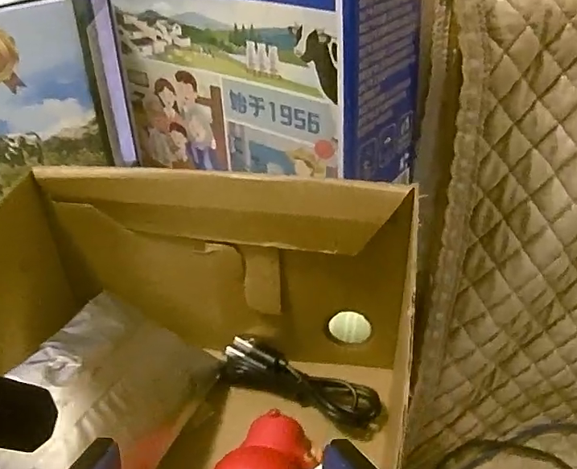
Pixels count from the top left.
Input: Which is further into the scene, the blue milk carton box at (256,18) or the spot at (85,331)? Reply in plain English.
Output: Probably the blue milk carton box at (256,18).
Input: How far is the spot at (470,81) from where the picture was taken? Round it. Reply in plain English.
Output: 43 cm.
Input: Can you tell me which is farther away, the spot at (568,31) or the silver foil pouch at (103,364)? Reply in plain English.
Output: The spot at (568,31) is more distant.
